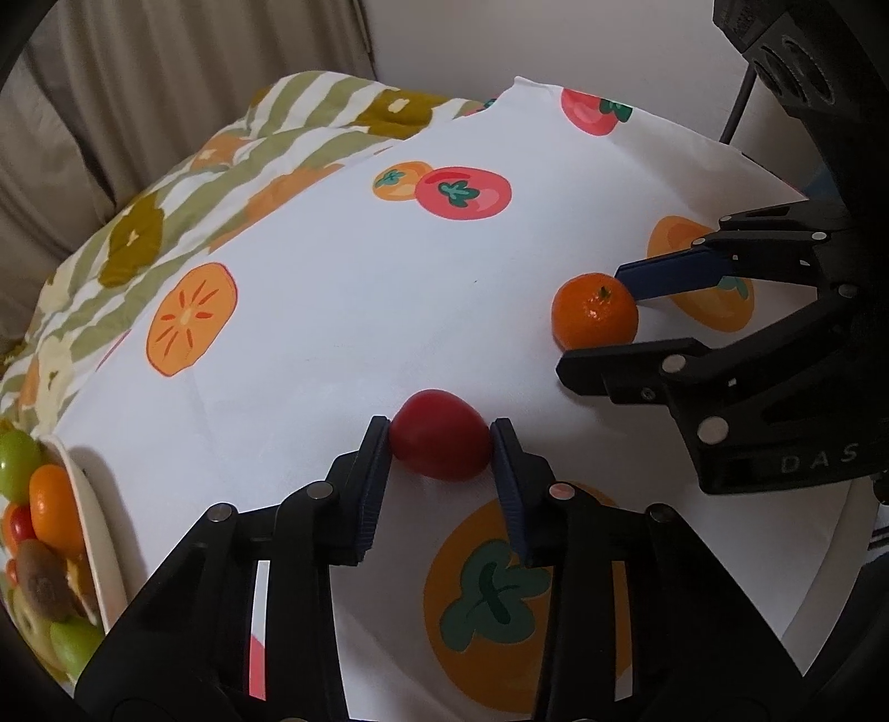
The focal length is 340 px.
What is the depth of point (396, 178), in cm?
21.7
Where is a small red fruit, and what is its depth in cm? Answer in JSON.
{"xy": [439, 437], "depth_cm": 10.5}
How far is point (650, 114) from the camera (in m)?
0.18
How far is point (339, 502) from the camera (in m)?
0.07
